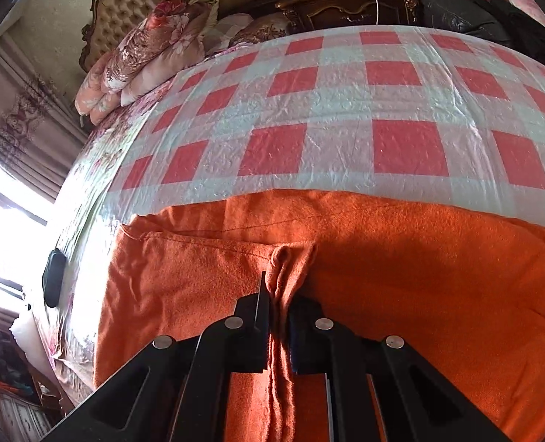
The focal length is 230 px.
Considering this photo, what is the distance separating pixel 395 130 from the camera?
0.152 meters

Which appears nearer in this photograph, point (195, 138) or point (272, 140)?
point (272, 140)

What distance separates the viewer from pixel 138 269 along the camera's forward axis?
0.174 m

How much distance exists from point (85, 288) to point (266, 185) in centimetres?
32.6

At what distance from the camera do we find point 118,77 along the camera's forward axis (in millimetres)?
791

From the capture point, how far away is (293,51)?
0.269 meters

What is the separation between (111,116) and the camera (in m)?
1.157

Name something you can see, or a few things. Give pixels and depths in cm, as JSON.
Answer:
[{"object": "floral quilt", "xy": [146, 49], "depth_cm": 66.5}, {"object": "glossy red-and-white checked sheet", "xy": [349, 126], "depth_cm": 17.1}, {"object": "orange pants", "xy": [404, 274], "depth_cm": 9.6}]

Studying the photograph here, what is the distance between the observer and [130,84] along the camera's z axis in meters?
0.872

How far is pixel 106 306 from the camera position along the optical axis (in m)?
0.171

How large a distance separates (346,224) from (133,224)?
187mm

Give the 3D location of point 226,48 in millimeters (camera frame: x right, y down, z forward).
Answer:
(-203, -743, 762)

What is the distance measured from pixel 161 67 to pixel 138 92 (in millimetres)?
248

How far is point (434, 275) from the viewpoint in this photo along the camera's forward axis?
0.290 feet

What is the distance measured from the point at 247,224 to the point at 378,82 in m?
0.191

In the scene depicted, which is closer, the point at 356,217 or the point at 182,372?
the point at 182,372

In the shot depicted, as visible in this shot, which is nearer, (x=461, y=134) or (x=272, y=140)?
(x=461, y=134)

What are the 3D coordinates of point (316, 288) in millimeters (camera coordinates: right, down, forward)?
(23, 35, 114)
